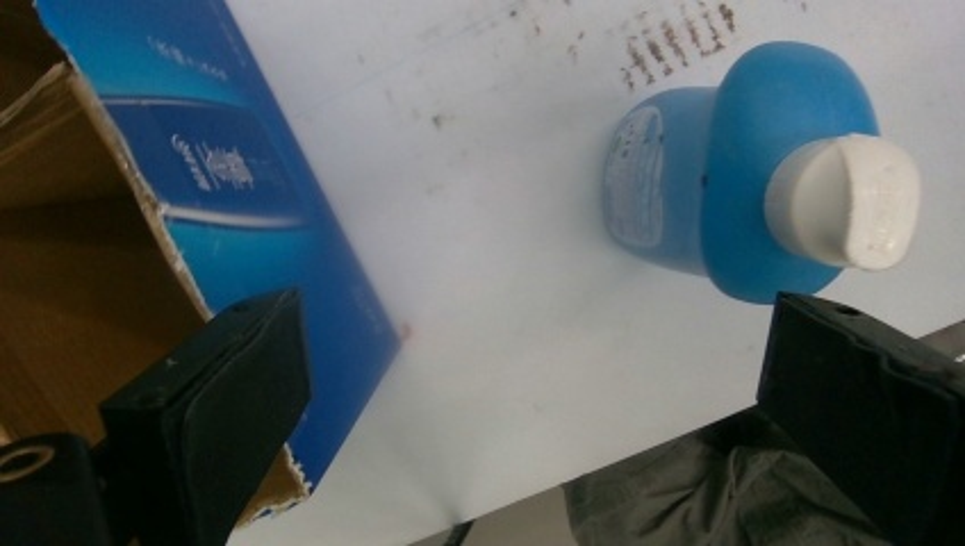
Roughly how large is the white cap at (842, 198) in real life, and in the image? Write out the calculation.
Physical size: about 3.3 cm
Edges: (834, 265), (850, 134)
Size in the image = sqrt((850 - 834)^2 + (265 - 134)^2) = 132 px
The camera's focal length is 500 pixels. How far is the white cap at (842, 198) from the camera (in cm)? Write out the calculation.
Depth = focal length * physical size / size in the image = 500 * 3.3 / 132 = 12.5 cm
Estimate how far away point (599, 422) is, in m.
0.34
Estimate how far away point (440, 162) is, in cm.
30.7
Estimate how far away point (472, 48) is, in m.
0.29
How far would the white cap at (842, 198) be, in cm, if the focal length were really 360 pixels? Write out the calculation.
Depth = focal length * physical size / size in the image = 360 * 3.3 / 132 = 9.0 cm
